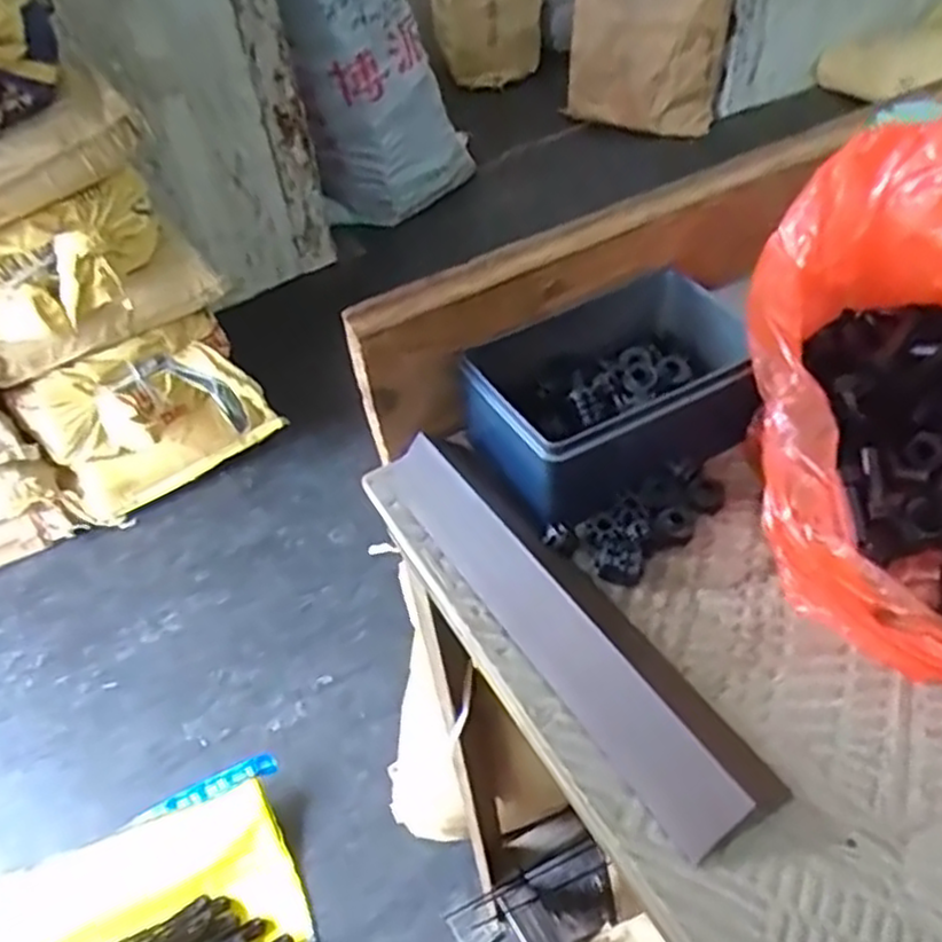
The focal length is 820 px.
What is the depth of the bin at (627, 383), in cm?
44.0
